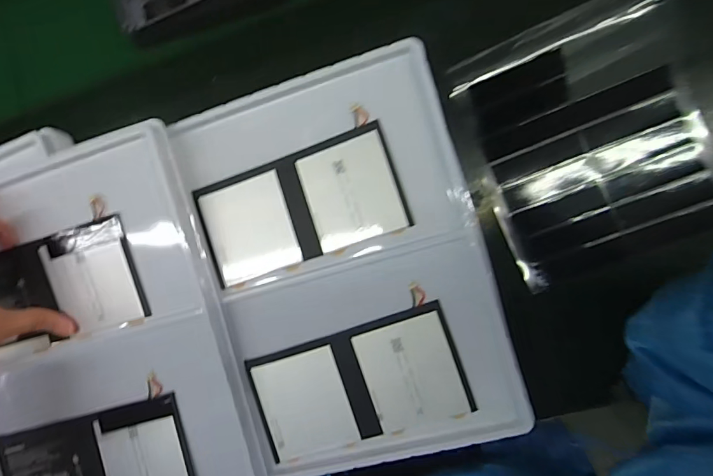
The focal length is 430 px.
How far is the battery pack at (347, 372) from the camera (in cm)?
36.3
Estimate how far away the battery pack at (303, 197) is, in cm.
36.9
